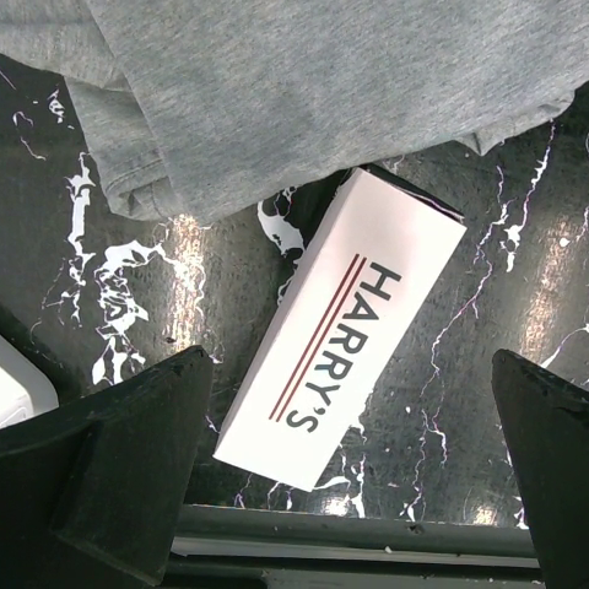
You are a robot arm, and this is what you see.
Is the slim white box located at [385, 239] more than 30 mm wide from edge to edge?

yep

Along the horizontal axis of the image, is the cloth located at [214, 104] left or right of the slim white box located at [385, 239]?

left

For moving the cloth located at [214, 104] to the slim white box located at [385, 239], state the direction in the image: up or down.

down

